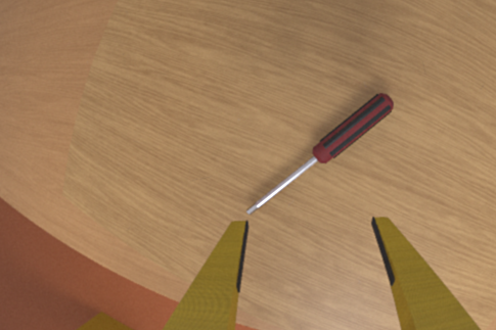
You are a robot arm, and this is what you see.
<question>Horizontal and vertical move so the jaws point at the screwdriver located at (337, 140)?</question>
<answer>2.4cm right and 0.6cm up.</answer>
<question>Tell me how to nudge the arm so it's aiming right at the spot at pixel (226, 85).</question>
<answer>6.1cm left and 3.4cm up.</answer>
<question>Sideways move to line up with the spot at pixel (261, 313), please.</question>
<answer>3.5cm left.</answer>
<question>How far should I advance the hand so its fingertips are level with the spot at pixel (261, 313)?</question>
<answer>3.0cm.</answer>
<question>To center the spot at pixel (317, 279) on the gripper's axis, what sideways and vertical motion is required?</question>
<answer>1.4cm right and 10.6cm down.</answer>
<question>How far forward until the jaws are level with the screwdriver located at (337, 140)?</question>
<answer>7.6cm.</answer>
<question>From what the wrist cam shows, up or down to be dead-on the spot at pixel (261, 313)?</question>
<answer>Down.</answer>
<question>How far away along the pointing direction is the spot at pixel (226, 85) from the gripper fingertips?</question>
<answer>12.4cm.</answer>
